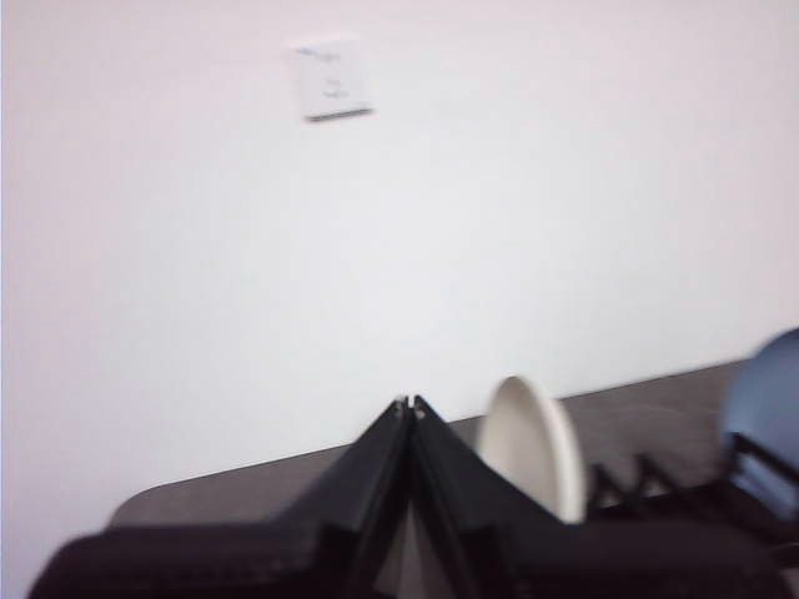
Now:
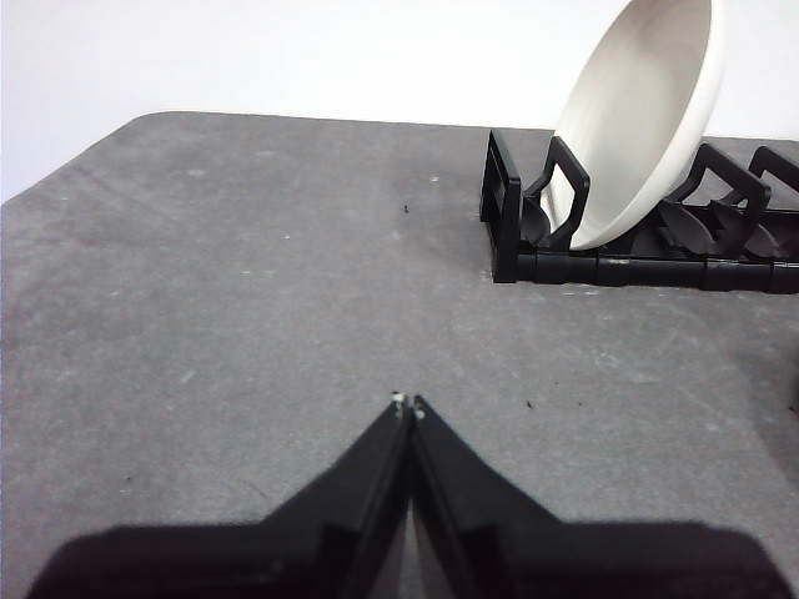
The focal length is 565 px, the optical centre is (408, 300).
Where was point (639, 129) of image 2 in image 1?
[535, 481]
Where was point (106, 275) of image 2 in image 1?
out of view
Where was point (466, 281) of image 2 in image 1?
out of view
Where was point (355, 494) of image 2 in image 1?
on the gripper
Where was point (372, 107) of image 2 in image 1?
[322, 437]
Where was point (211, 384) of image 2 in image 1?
out of view
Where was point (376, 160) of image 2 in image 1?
hidden
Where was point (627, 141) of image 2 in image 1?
[530, 487]
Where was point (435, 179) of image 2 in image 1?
hidden
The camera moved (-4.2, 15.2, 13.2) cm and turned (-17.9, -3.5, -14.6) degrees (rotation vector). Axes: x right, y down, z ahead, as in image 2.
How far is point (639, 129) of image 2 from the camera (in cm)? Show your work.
Match in image 1: (535, 481)
Lens distortion: small
Without the rotation = (535, 481) rotated by (17.9, 3.5, 14.6) degrees = (537, 330)
Parallax in y = 330 - 129 = 201 px
Pixels from centre = 330 - 300 = 30 px
Depth = (focal length × move down - pixels from centre × move ahead) / parallax = (565 × 15.2 - 30 × 13.2) / 201 = (8588 - 396) / 201 = 8192 / 201 = 40.8 cm
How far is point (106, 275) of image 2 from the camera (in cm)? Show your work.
Match in image 1: out of view, so can't triangulate
Depth by eye ≈ 39.7 cm
